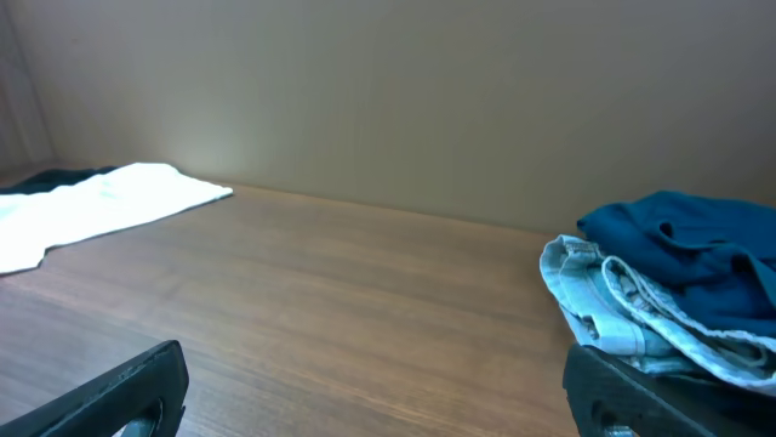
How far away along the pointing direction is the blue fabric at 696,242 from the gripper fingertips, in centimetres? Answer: about 24.6 cm
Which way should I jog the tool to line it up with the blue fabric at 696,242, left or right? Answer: right
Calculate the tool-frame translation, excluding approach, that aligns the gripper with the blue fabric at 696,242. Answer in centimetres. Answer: right: 28.5 cm and down: 9.8 cm
